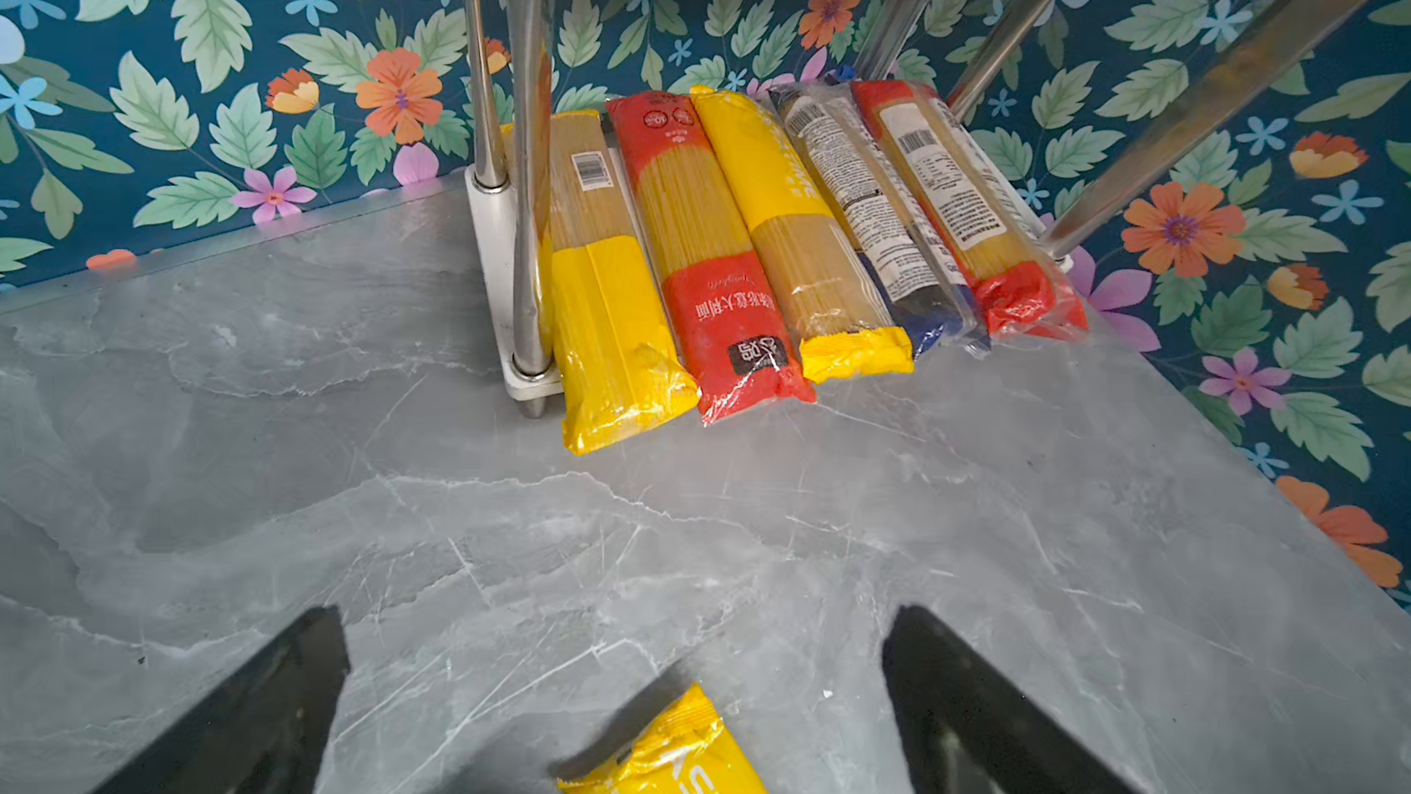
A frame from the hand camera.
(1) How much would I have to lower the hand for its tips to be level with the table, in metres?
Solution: 0.292
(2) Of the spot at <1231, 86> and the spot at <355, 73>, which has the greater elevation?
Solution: spot at <1231, 86>
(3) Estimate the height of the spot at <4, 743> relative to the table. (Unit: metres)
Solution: 0.000
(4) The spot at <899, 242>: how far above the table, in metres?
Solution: 0.104
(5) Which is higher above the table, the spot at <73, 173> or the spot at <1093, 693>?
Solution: spot at <73, 173>
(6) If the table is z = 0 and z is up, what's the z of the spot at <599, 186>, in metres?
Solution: 0.102
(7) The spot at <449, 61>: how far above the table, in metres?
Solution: 0.096
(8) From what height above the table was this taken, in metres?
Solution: 0.398
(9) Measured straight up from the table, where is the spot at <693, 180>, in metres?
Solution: 0.102
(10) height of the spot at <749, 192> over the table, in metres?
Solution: 0.100
